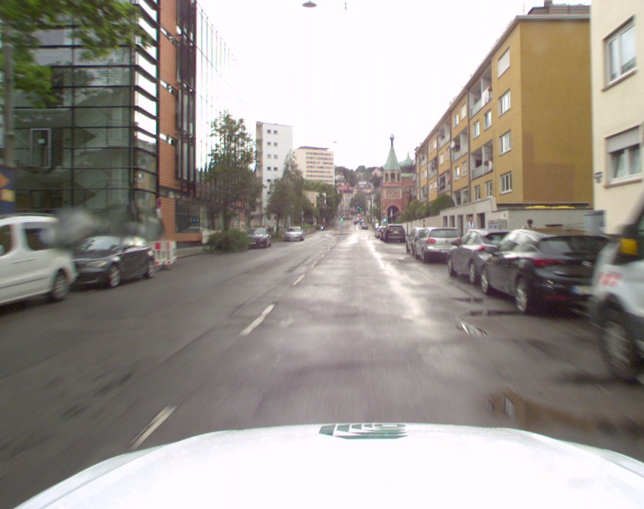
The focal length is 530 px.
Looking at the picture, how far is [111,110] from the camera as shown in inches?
1127

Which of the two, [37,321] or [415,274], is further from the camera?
[415,274]

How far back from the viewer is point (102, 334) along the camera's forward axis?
7.62 meters

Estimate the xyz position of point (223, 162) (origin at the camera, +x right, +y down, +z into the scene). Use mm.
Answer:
(-5792, -5445, 31641)

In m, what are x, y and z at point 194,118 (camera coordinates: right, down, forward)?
(-8.62, -9.18, 36.19)

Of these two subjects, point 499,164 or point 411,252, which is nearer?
point 411,252

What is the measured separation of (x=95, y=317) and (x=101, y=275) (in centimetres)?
446

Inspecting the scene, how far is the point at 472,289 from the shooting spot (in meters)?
11.7

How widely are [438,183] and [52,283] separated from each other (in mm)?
59324

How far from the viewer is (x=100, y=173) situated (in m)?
29.5

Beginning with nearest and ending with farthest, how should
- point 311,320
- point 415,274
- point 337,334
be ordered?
point 337,334 < point 311,320 < point 415,274

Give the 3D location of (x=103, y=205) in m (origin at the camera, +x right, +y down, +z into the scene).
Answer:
(-11.23, -2.56, 28.01)

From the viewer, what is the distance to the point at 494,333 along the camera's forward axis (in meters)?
7.25

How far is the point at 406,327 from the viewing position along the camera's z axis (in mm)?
7770

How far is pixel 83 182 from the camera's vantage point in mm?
29461

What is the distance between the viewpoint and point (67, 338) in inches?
296

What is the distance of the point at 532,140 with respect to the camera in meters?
32.2

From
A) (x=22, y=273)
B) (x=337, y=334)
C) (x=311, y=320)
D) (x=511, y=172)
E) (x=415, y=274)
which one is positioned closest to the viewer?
(x=337, y=334)

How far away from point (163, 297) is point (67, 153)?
23.5 metres

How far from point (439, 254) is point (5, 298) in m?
15.4

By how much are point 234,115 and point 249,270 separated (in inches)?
741

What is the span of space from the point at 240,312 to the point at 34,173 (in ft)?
78.9

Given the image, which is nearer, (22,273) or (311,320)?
(311,320)
